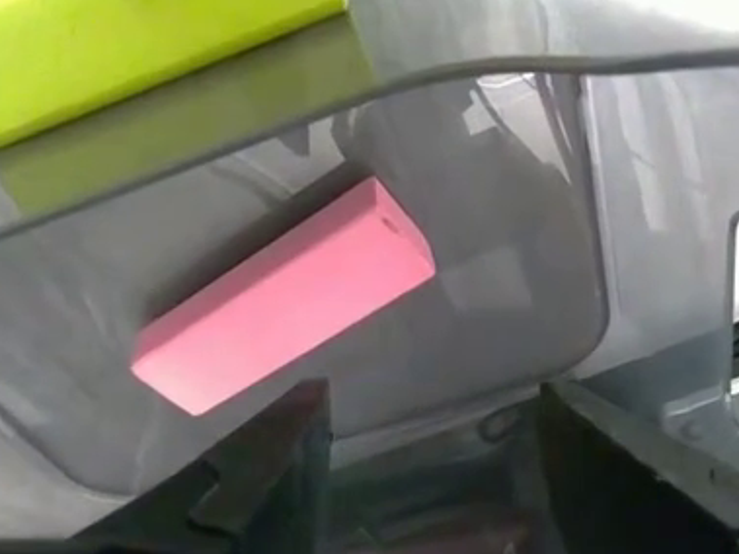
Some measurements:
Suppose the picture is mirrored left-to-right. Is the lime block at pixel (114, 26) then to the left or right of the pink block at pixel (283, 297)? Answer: right
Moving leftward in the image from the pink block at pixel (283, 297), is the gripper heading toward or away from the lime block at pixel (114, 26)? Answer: toward
